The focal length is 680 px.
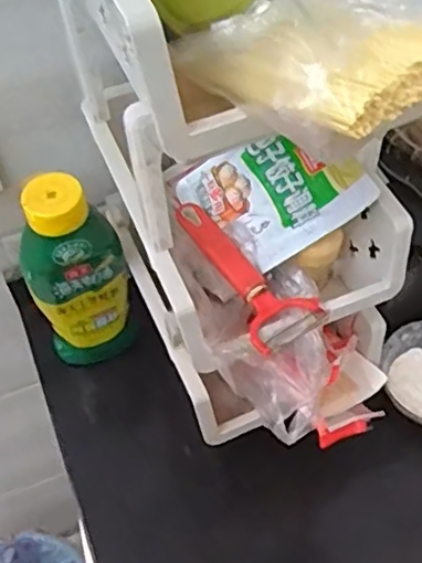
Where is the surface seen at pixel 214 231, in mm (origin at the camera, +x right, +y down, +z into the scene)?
(4, -44, 590)

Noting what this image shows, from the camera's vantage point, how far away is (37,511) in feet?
4.140

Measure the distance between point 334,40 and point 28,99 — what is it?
38.5 centimetres

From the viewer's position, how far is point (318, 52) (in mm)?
305

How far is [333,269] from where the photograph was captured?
2.058 feet

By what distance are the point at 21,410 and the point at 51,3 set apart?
0.619m

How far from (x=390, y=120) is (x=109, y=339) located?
499mm

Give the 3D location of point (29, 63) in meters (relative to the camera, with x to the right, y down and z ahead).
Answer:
(-0.154, -0.187, 0.590)

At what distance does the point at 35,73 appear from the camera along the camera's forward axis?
59.8cm

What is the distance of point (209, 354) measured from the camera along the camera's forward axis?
19.92 inches

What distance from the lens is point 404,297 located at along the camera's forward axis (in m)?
0.707

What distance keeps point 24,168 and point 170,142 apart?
36.8cm

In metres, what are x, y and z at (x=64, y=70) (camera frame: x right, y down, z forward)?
(-0.129, -0.188, 0.609)

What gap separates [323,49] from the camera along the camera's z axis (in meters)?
0.303

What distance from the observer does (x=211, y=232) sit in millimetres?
590

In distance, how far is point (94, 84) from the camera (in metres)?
0.592
